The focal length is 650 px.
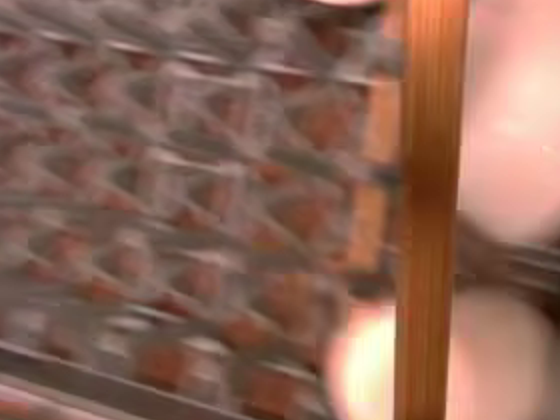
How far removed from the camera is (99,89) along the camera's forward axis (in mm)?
437

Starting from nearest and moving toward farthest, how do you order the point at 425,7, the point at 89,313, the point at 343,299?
the point at 425,7 < the point at 343,299 < the point at 89,313

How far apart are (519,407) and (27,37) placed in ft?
1.249

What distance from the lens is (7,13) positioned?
466 millimetres

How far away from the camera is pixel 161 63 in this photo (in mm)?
419

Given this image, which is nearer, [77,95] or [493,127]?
[493,127]

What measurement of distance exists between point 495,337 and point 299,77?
0.199 meters

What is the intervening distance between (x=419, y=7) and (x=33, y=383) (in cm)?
39.1

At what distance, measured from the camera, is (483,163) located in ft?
0.754

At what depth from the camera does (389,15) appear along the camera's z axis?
35.4 cm

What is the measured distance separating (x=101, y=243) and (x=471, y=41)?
0.282 m

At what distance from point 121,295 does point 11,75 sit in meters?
0.161

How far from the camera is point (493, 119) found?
221mm

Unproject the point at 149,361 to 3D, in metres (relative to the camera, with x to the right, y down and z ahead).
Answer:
(-0.077, 0.093, 0.414)

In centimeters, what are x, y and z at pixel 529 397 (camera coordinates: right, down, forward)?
(10.1, 7.7, 24.9)

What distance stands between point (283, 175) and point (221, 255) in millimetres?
61

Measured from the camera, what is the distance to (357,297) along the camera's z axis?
362 millimetres

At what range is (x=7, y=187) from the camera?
1.506 ft

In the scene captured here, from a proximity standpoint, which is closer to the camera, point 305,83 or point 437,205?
point 437,205

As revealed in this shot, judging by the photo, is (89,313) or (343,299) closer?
(343,299)

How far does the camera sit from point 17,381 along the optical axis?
16.01 inches

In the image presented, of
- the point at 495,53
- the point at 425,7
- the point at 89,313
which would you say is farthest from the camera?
the point at 89,313

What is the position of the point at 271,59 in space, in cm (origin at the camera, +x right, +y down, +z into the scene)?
(-0.3, -8.7, 39.0)
